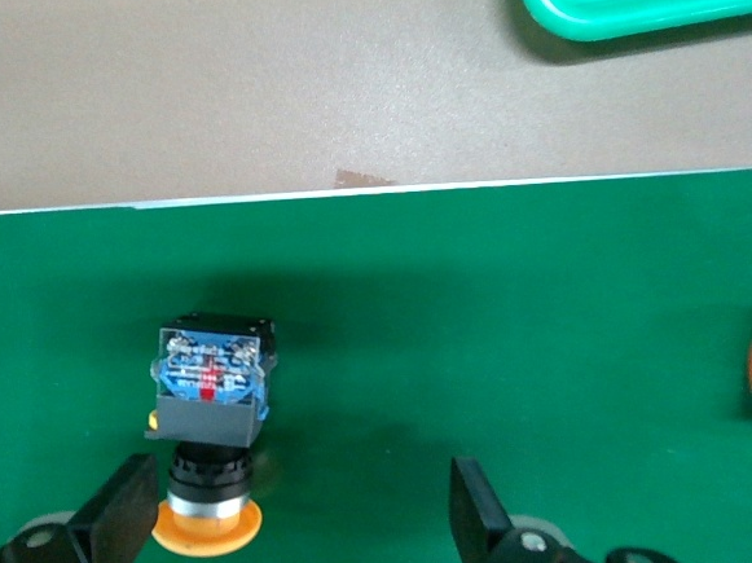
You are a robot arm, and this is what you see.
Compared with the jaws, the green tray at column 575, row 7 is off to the right.
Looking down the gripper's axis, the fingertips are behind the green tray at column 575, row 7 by 6.5 centimetres.
